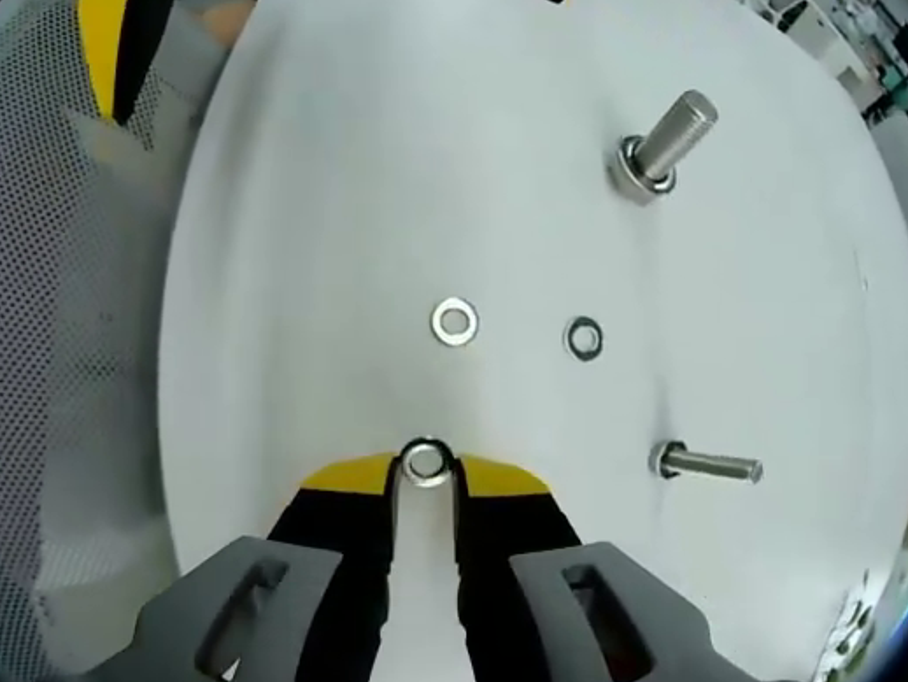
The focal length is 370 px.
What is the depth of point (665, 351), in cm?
14.4
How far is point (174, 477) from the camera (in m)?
0.131
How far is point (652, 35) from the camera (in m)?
0.203
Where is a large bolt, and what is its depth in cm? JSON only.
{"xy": [640, 165], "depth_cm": 14.6}
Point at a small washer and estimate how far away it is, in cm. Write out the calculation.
Location: (454, 339)
Opposite edges: (437, 305), (471, 338)
Span in pixels = √((471 - 437)² + (338 - 305)²) = 47 px
Actual span ≈ 1.9 cm
Distance from the camera = focal length × actual span / span in pixels = 370 × 1.9 / 47 = 15.0 cm
